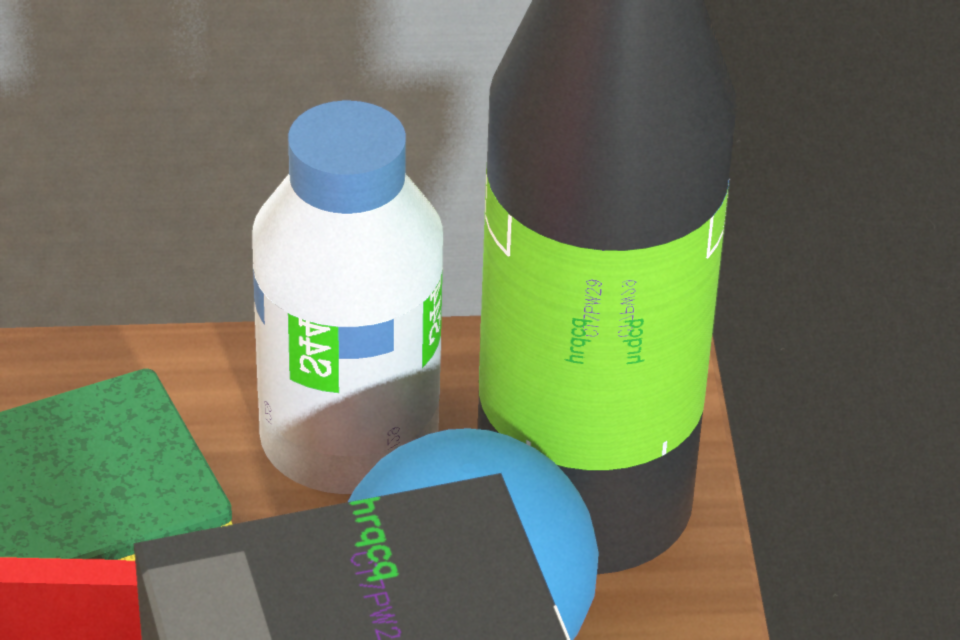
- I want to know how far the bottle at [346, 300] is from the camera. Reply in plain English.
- Measured from the camera, the bottle at [346, 300] is 72.9 cm away.
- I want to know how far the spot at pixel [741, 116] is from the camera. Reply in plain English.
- Measured from the camera, the spot at pixel [741, 116] is 238.1 cm away.
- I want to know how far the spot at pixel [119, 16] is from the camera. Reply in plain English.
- Measured from the camera, the spot at pixel [119, 16] is 114.1 cm away.
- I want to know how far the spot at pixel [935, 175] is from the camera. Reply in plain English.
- Measured from the camera, the spot at pixel [935, 175] is 233.0 cm away.
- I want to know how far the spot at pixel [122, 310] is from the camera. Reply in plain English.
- Measured from the camera, the spot at pixel [122, 310] is 124.9 cm away.
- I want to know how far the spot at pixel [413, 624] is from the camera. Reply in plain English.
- Measured from the camera, the spot at pixel [413, 624] is 36.5 cm away.
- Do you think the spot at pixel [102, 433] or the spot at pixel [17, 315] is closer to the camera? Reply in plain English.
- Looking at the spot at pixel [102, 433] and the spot at pixel [17, 315], what sits nearer the lens is the spot at pixel [102, 433].
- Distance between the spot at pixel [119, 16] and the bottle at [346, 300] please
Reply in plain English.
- From the spot at pixel [119, 16] to the bottle at [346, 300] it is 44.3 cm.
